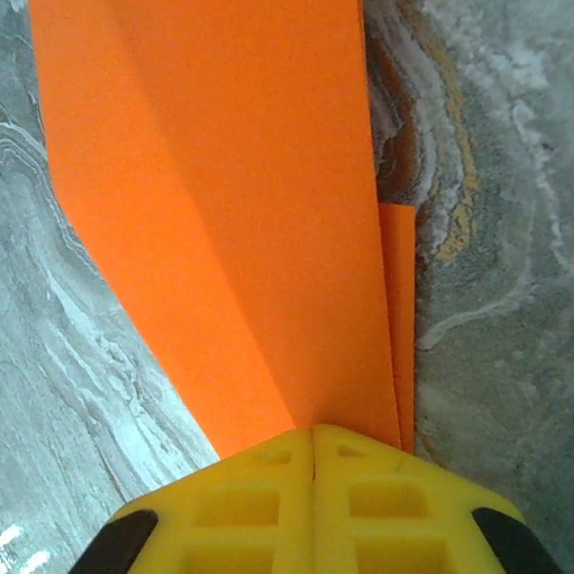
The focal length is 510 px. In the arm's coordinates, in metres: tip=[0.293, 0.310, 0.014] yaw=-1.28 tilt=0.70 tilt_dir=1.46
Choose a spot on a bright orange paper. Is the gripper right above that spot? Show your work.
Bright orange paper: pixel (202, 73)
Spot straight below the gripper: (323, 448)
Error right in the image ≈ -0.021 m
Error up in the image ≈ 0.069 m
Image right, in the arm's axes = (cos(yaw), sin(yaw)) = (cos(-1.28), sin(-1.28)) = (0.287, -0.958)
Image up, in the arm's axes = (-sin(yaw), cos(yaw)) = (0.958, 0.287)
Move = error right * image right + error up * image up = -0.021 * (0.287, -0.958) + 0.069 * (0.958, 0.287) = (0.060, 0.040) m
New position = tip + move = (0.293, 0.310) + (0.060, 0.040) = (0.353, 0.350) m
Length of the move = sqrt(0.060^2 + 0.040^2) = 0.072 m
Lined up (within 0.02 m)? 0.072 >= 0.02, so no
